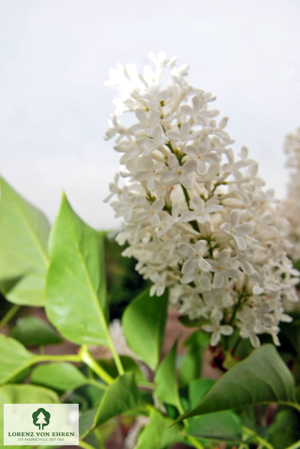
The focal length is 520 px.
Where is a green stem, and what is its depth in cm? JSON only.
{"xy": [94, 364], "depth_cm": 27.1}
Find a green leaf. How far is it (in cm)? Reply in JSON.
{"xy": [75, 280], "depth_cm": 25.5}
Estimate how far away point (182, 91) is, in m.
0.220
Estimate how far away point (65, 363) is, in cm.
28.4
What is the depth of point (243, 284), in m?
0.227
